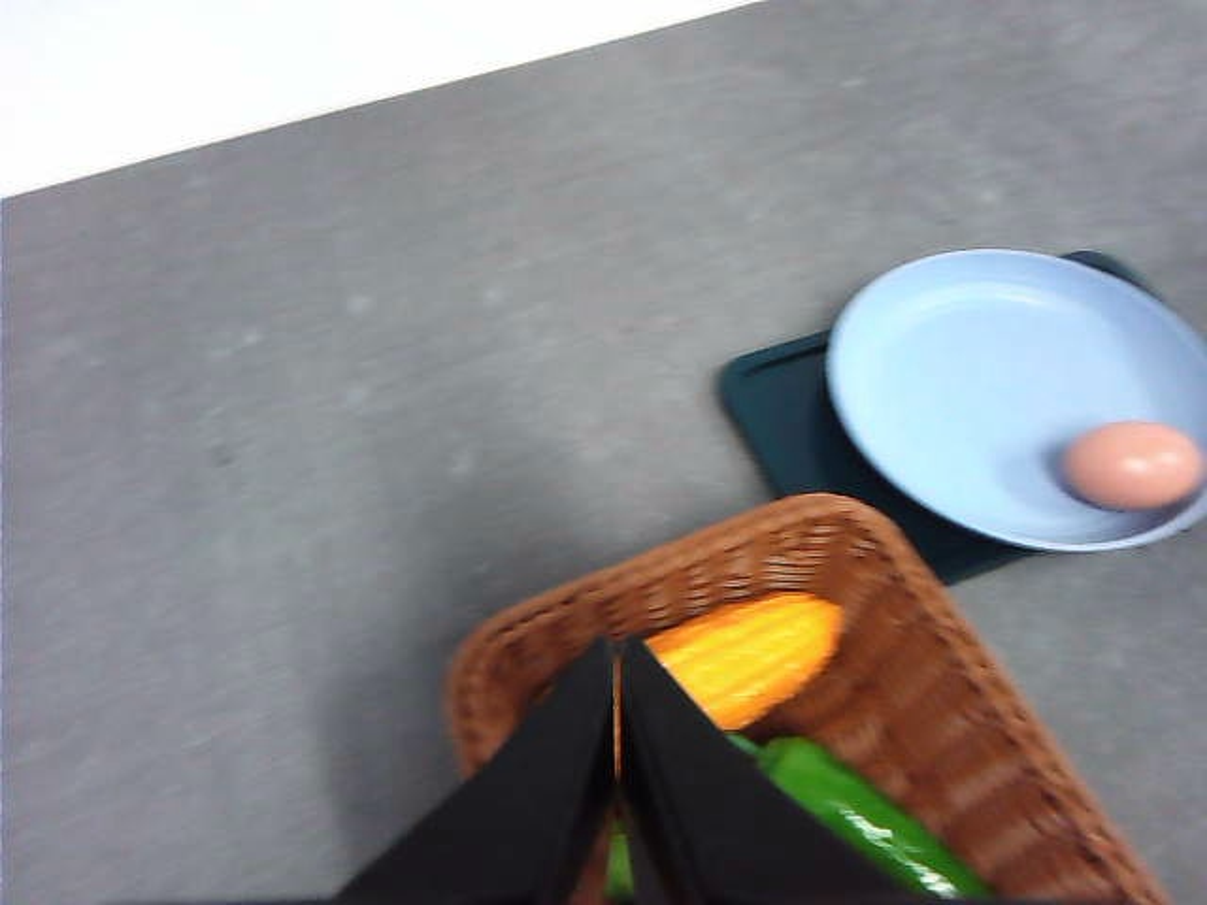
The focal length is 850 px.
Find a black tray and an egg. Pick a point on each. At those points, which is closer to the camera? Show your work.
Black tray: pixel (774, 387), depth: about 49.0 cm
Egg: pixel (1128, 462), depth: about 41.3 cm
Depths: 41.3 < 49.0
Closer: egg
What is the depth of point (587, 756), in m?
0.092
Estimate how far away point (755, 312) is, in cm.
53.0
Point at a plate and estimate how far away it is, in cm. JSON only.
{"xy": [974, 359], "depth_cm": 49.8}
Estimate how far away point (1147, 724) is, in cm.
38.4
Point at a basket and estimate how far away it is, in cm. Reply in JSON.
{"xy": [911, 702], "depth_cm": 35.8}
